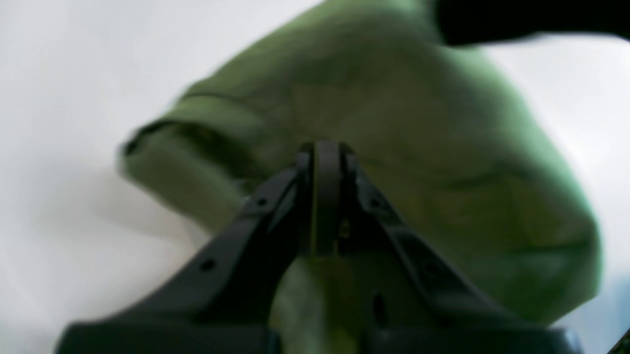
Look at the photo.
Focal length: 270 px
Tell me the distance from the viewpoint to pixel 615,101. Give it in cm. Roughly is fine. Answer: 19 cm
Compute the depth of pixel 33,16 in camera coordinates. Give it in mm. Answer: 262 mm
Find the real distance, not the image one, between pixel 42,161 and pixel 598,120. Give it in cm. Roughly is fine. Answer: 43 cm
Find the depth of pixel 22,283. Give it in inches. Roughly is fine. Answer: 8 in
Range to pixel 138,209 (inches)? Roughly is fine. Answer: 8 in
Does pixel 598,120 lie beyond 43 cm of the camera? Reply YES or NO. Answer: NO
